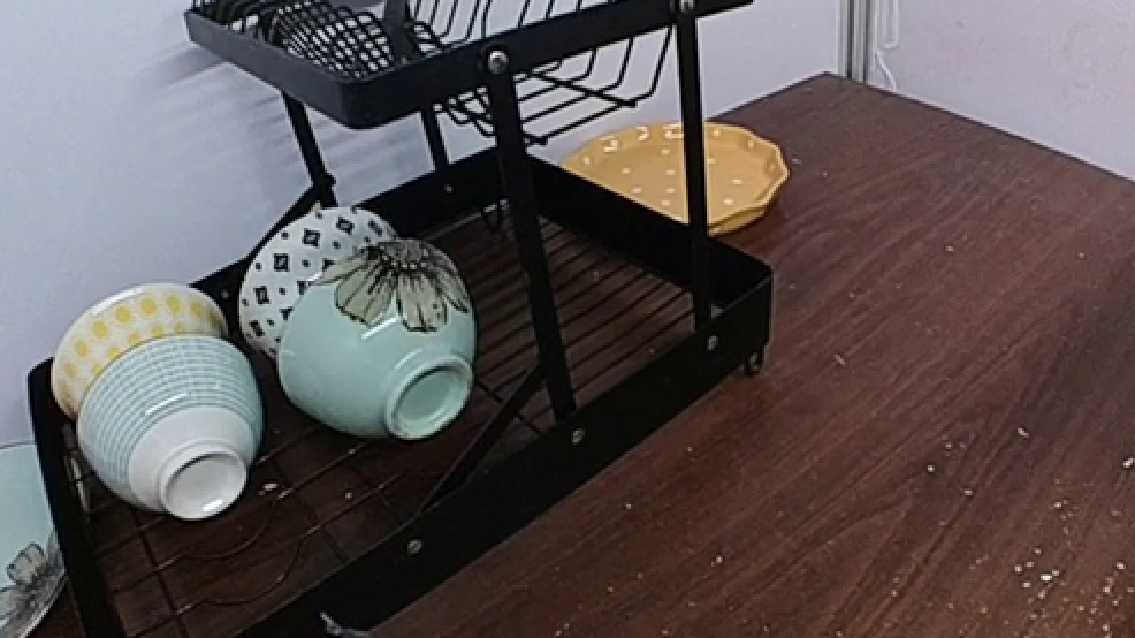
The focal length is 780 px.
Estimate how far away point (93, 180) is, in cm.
43.8
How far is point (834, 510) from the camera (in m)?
0.381
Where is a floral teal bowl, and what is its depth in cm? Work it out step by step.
Position in the image: (378, 344)
Opposite edges: (377, 245), (377, 436)
Span in pixels = 436 - 245 = 191 px
True span ≈ 9.8 cm
Distance = focal length × true span / span in pixels = 780 × 9.8 / 191 = 40.0 cm
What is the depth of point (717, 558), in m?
0.364
